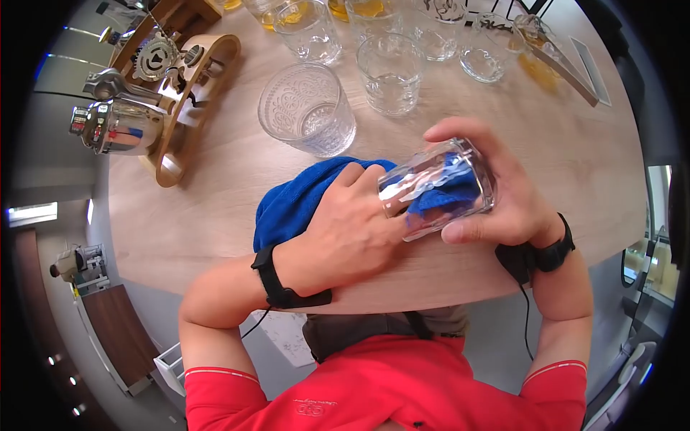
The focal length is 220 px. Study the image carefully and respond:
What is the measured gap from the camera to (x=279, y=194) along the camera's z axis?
0.234 m

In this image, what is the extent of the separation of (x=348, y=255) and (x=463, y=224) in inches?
3.97

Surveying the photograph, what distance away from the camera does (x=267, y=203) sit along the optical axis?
240 millimetres

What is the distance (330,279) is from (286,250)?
5.3cm

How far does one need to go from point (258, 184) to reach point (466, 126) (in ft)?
0.839

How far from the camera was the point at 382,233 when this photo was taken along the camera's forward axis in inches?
7.34

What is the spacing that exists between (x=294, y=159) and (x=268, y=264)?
13.8cm

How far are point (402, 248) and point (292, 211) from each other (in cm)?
13.4

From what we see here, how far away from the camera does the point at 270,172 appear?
10.97 inches

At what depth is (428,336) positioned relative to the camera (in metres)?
0.345

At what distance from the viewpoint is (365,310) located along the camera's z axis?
0.897 feet

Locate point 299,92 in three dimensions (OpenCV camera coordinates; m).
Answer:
(-0.053, -0.131, 0.208)

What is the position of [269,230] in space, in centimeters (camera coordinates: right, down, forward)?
(-9.0, 1.9, 23.7)

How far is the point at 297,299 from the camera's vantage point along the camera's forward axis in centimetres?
21.4

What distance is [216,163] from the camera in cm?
29.1

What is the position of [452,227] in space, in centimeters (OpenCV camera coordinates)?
(8.0, 1.0, 15.7)

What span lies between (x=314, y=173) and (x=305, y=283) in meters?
0.114

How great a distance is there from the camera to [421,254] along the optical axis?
0.253 meters
